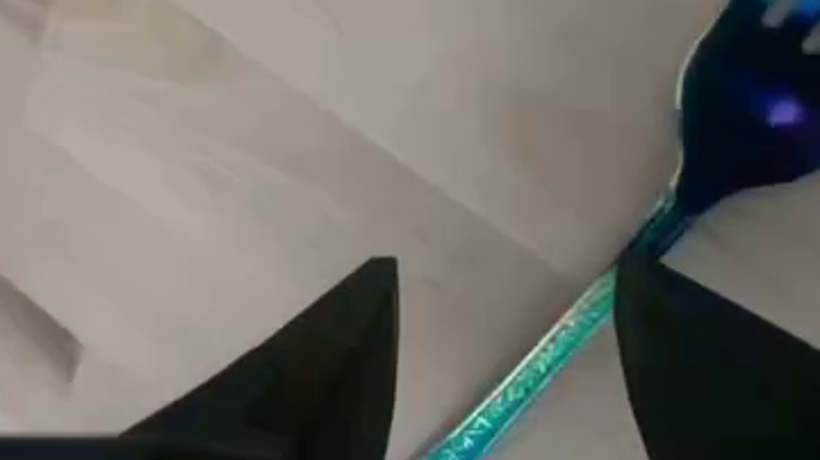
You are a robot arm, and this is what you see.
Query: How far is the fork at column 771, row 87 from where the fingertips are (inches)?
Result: 1.8
